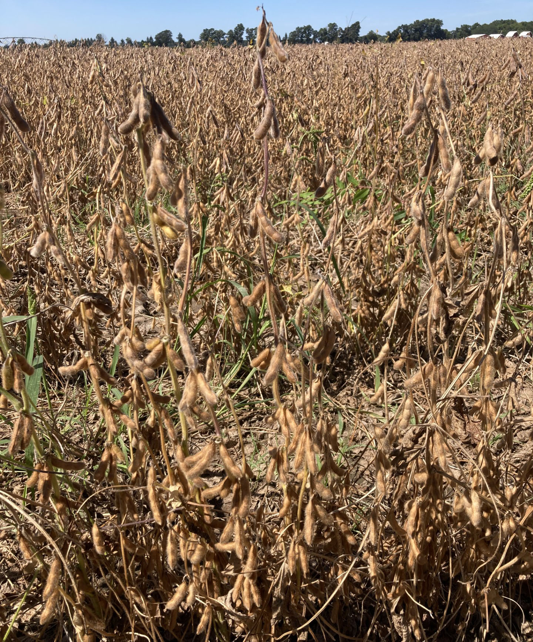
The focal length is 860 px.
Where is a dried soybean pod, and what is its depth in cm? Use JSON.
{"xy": [153, 497], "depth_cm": 77.0}
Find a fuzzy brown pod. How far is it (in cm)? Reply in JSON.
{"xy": [415, 115], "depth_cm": 79.2}
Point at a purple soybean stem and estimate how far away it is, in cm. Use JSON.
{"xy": [265, 139], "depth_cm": 73.8}
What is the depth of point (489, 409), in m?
0.841
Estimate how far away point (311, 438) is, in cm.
74.3
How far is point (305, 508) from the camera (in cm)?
79.5
